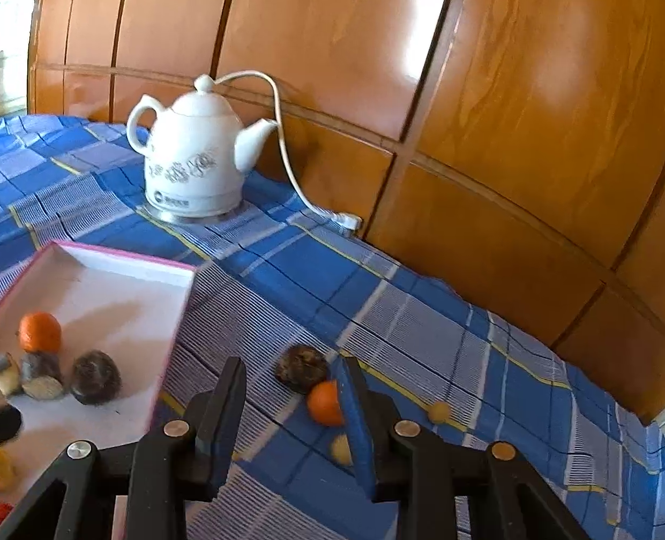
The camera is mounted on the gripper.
Prompt: Tell me the distance from the viewpoint to the plug at <349, 221>. [inches] Reply in plain English.
Response: The distance between the lens and the plug at <349, 221> is 20 inches.

Prompt: point <309, 215> or the white ceramic kettle at <196, 156> nearer to camera
Reply in plain English.
Response: When point <309, 215> and the white ceramic kettle at <196, 156> are compared by distance to the camera, the closer is the white ceramic kettle at <196, 156>.

Prompt: Report the depth value at point <283, 87>. [inches] Reply in plain English.
Response: Judging by eye, point <283, 87> is 19 inches from the camera.

Prompt: Estimate how far from the lens the dark fruit at <301, 367> is. [inches] Reply in plain English.
Response: The dark fruit at <301, 367> appears at a camera distance of 11 inches.

